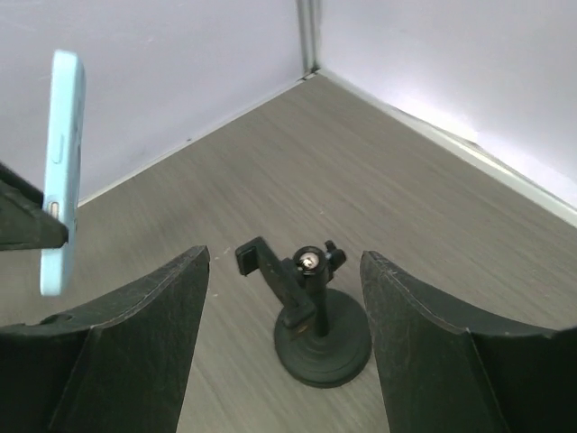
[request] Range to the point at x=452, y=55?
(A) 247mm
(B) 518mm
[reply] (B)
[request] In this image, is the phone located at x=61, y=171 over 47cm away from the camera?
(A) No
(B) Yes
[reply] (A)
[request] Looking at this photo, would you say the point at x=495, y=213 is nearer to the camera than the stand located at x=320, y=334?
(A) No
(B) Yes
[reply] (A)
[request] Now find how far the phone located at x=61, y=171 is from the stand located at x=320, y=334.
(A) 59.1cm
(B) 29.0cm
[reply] (B)
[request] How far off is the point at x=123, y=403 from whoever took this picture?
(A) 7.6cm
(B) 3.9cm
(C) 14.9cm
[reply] (A)
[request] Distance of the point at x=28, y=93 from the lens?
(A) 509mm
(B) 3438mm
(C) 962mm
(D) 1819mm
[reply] (A)
